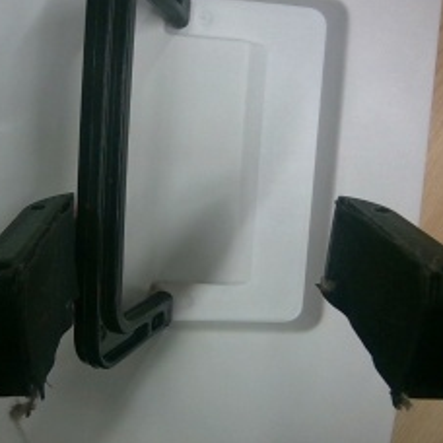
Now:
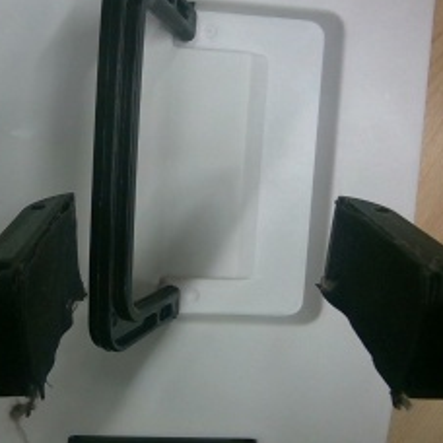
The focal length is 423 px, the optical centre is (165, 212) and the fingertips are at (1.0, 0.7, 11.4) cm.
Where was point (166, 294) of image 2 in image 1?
[157, 301]
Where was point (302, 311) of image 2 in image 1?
[301, 317]
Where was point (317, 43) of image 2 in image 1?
[319, 32]
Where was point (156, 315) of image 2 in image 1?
[148, 325]
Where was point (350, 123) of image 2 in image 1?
[353, 118]
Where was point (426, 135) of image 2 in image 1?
[431, 131]
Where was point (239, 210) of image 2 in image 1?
[235, 211]
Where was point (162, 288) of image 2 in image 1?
[153, 294]
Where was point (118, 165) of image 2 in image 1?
[106, 162]
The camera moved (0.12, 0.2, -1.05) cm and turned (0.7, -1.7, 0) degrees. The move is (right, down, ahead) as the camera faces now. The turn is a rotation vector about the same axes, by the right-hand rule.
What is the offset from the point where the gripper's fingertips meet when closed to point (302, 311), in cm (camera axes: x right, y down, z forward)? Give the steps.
In image 1: (301, 317)
Lens distortion: small
Corrected for the turn = (301, 317) rotated by (-0.7, 1.7, 0) degrees = (315, 324)
Parallax in x = 315 − 302 = 13 px
Pixels from centre = 315 − 165 = 150 px
Depth = (focal length × move right − pixels from centre × move ahead) ÷ parallax = (423 × 0.12 − 150 × (-1.05)) ÷ 13 = (50.76 − (-157.5)) ÷ 13 = 208.26 ÷ 13 = 16.0 cm
Right of the camera = (x − centre x) × depth ÷ focal length = (302 − 165) × 16.0 ÷ 423 = 5.2 cm
Down from the camera = (y − centre y) × depth ÷ focal length = (311 − 212) × 16.0 ÷ 423 = 3.7 cm
Offset = (right, down, depth) − fingertips = (5.2, 3.7, 16.0) − (1.0, 0.7, 11.4) = (4.2, 3.0, 4.6) cm
Would the fingertips close on that exact spot? no
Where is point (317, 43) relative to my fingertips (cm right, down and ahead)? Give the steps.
In image 1: (319, 32)
Lens distortion: small
Corrected for the turn = (319, 32) rotated by (-0.7, 1.7, 0) degrees = (333, 36)
Parallax in x = 333 − 317 = 16 px
Pixels from centre = 333 − 165 = 168 px
Depth = (focal length × move right − pixels from centre × move ahead) ÷ parallax = (423 × 0.12 − 168 × (-1.05)) ÷ 16 = (50.76 − (-176.4)) ÷ 16 = 227.16 ÷ 16 = 14.2 cm
Right of the camera = (x − centre x) × depth ÷ focal length = (317 − 165) × 14.2 ÷ 423 = 5.1 cm
Down from the camera = (y − centre y) × depth ÷ focal length = (43 − 212) × 14.2 ÷ 423 = -5.7 cm
Offset = (right, down, depth) − fingertips = (5.1, -5.7, 14.2) − (1.0, 0.7, 11.4) = (4.1, -6.4, 2.8) cm
Would the fingertips close on that exact spot? no
